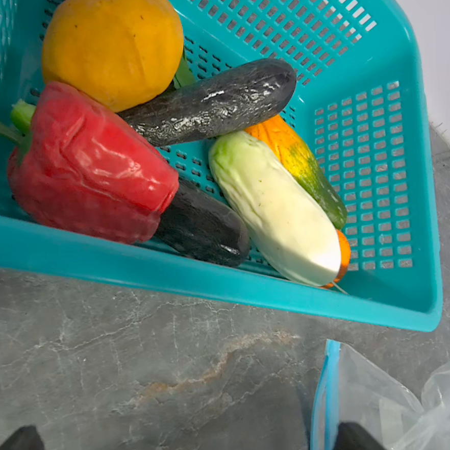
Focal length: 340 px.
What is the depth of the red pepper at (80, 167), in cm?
14.6
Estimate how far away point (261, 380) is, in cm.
29.3
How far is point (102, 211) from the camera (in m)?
0.152
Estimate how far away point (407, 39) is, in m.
0.313
